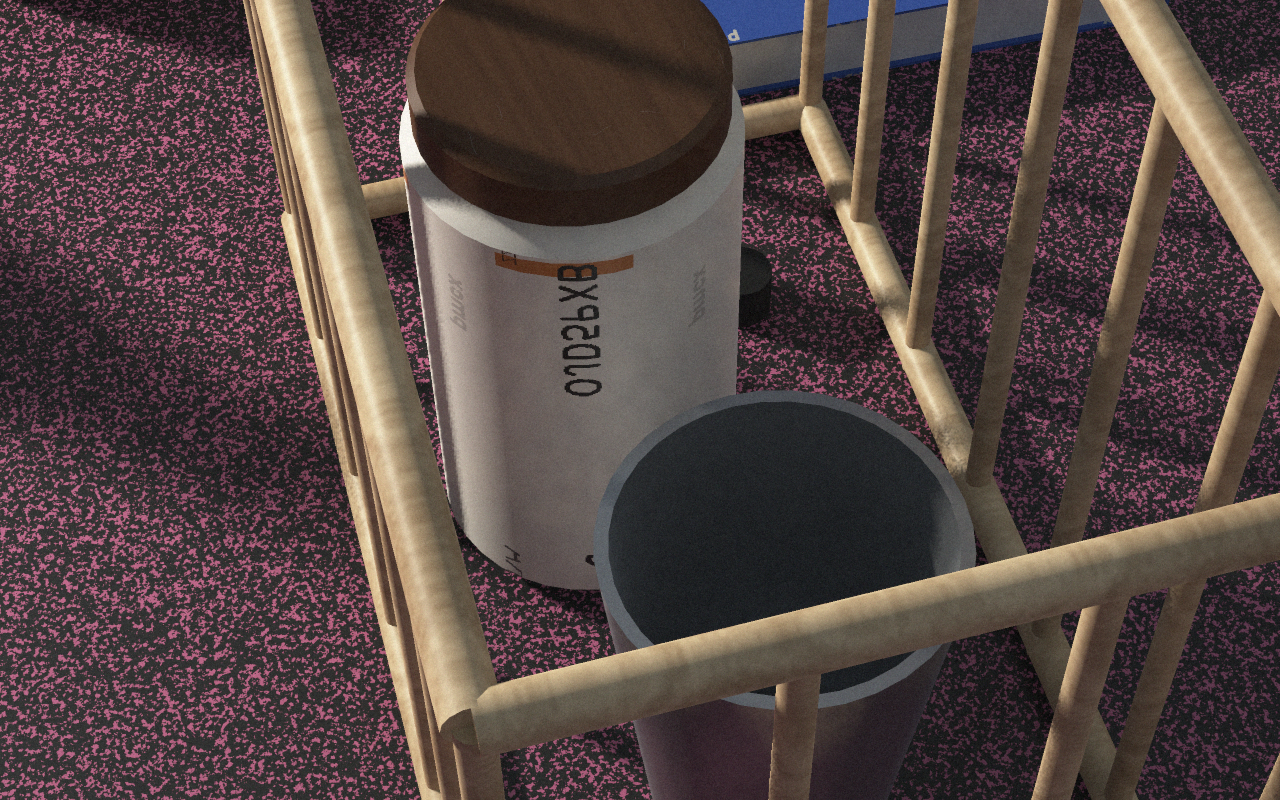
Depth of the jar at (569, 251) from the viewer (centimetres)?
47.9

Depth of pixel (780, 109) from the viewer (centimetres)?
67.2

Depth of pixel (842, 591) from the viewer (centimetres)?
52.6

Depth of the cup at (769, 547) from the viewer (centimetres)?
52.3

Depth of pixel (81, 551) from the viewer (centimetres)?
59.7

